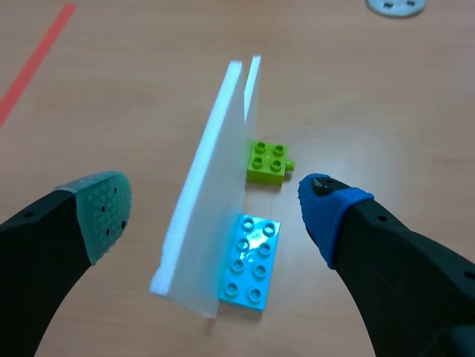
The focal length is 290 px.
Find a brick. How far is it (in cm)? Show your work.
Location: (251, 262)
Endpoints: (240, 305), (260, 218)
Apparent size = √((260 − 240)² + (305 − 218)²) = 89 px
True size ≈ 6.3 cm
Distance = focal length × true size / apparent size = 290 × 6.3 / 89 = 20.5 cm
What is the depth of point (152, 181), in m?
0.28
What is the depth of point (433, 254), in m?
0.07
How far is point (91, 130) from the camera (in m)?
0.31
